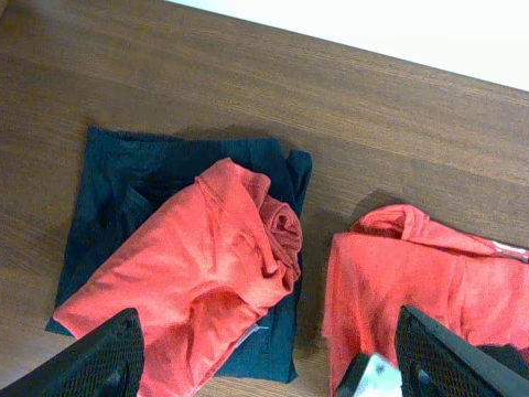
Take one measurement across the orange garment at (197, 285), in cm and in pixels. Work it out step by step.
Physical size ~ 15.7 cm
Endpoints: (140, 227), (244, 332)
Size in the image = sqrt((244 - 140)**2 + (332 - 227)**2) = 148 px
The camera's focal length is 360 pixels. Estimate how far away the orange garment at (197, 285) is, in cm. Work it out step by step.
Depth = focal length * physical size / size in the image = 360 * 15.7 / 148 = 38.2 cm
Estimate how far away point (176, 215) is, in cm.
38.4
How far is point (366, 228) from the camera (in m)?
0.47
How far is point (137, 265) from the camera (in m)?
0.36
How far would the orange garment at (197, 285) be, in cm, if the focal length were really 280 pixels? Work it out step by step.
Depth = focal length * physical size / size in the image = 280 * 15.7 / 148 = 29.7 cm
